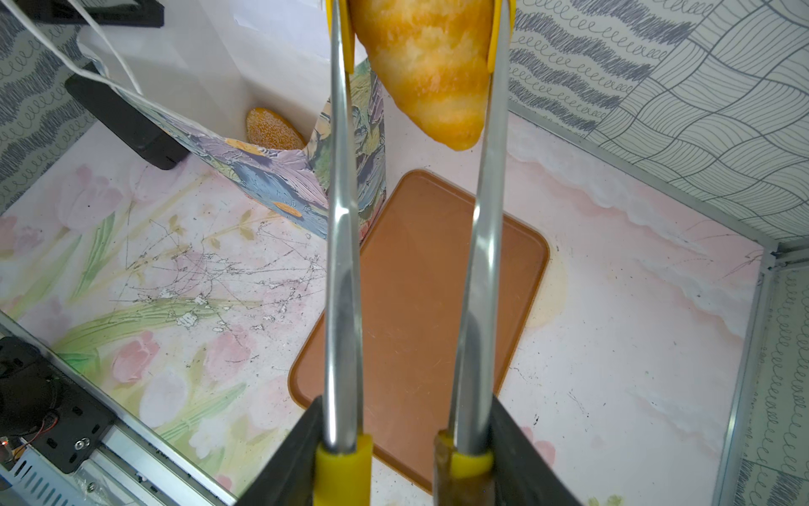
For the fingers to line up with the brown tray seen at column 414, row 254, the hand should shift 1.8 centimetres right.
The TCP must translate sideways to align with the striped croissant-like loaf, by 0.7 centimetres right.
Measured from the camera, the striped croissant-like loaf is 9.8 centimetres away.
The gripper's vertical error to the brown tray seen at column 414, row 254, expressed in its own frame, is 12.2 centimetres down.
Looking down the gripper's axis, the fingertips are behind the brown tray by 33.7 centimetres.
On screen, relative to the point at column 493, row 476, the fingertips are higher.
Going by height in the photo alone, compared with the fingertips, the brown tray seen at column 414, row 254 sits higher.
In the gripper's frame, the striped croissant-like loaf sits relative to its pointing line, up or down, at 10.4 centimetres up.
